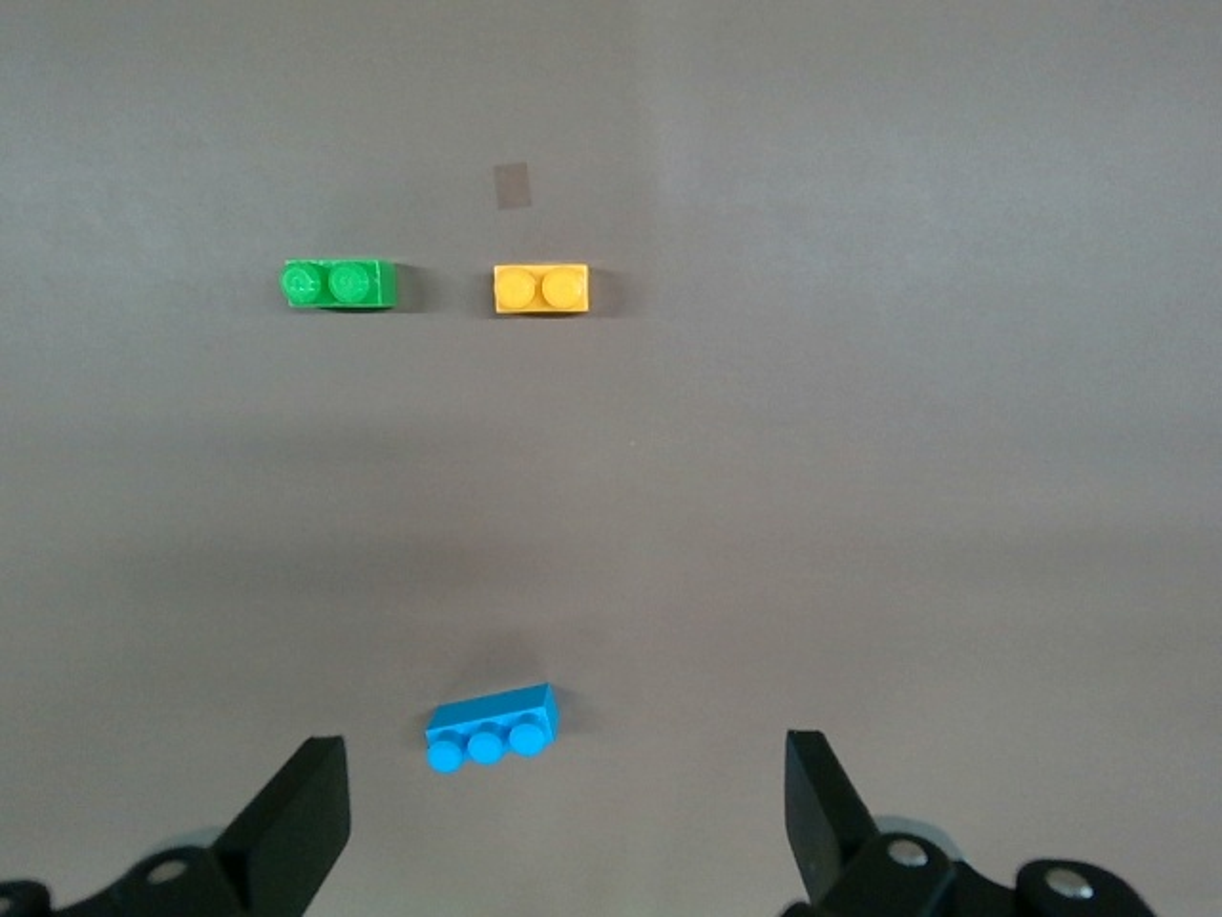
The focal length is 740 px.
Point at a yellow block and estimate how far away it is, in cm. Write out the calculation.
Pixel: (524, 287)
Edges: (495, 288), (587, 288)
Apparent size = 587 − 495 = 92 px
True size ≈ 6.0 cm
Depth = focal length × true size ÷ apparent size = 740 × 6.0 ÷ 92 = 48.3 cm
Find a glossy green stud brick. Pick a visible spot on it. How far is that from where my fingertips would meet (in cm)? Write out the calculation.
Where the fingertips would meet: pixel (570, 746), depth ≈ 16.4 cm
Glossy green stud brick: pixel (316, 285), depth ≈ 48.5 cm
Forward = object depth − fingertip depth = 48.5 − 16.4 = 32.1 cm
Right of the fingertips ≈ -18.8 cm
Down from the fingertips ≈ -18.1 cm
Distance = √(forward² + right² + down²) = √(32.1² + (-18.8)² + (-18.1)²) = 41.4 cm
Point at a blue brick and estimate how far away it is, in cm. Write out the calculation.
Pixel: (478, 730)
Edges: (429, 742), (558, 715)
Apparent size = √((558 − 429)² + (742 − 715)²) = 132 px
True size ≈ 9.8 cm
Depth = focal length × true size ÷ apparent size = 740 × 9.8 ÷ 132 = 54.9 cm
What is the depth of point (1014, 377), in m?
0.545
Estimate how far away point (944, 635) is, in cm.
58.7
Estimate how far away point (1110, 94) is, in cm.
50.5
